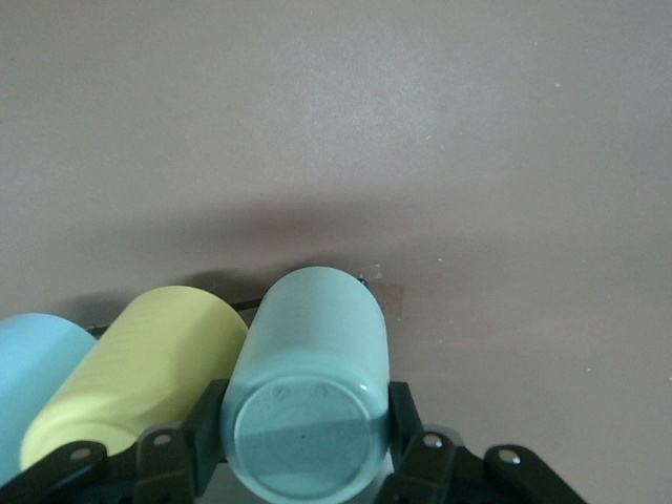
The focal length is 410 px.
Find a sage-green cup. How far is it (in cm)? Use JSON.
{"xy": [310, 379], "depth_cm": 13.2}
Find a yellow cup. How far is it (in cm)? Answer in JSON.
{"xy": [138, 368], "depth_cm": 15.2}
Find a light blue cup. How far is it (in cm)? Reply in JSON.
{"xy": [37, 358], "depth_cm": 18.1}
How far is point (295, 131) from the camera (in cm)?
26.3
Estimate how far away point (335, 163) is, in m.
0.268
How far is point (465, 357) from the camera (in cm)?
30.1
